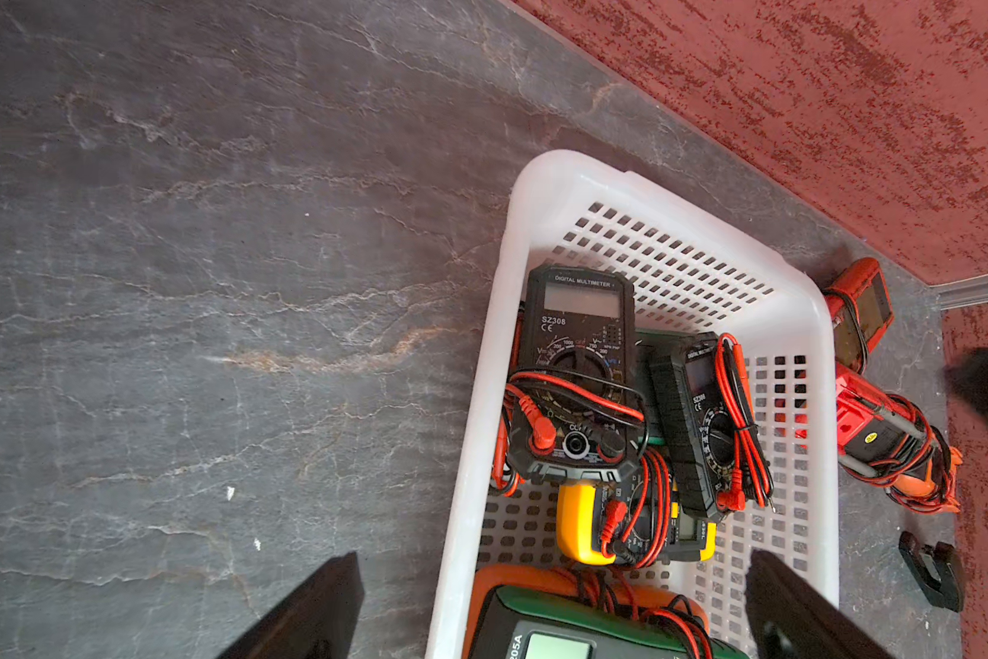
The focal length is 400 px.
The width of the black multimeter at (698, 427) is 5 cm.
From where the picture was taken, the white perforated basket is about 23 cm away.
